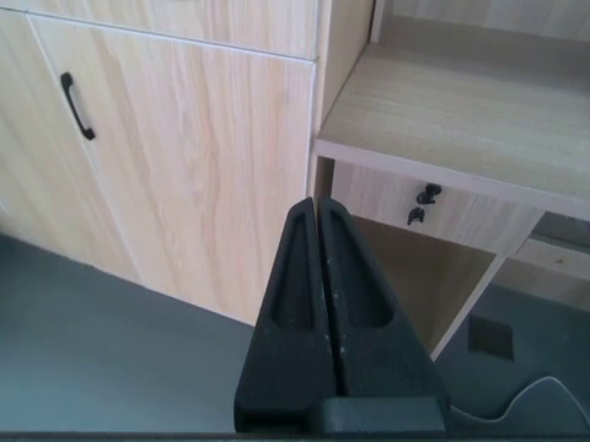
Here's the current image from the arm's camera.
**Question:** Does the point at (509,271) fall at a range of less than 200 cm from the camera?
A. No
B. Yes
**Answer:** B. Yes

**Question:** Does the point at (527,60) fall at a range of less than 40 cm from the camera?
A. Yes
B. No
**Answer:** B. No

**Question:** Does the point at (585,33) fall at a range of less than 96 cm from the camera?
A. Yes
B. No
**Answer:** A. Yes

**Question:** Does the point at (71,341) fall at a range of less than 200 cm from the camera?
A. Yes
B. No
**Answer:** A. Yes

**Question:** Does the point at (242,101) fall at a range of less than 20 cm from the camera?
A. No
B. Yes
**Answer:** A. No

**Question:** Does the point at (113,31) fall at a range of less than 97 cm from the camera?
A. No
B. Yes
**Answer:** B. Yes

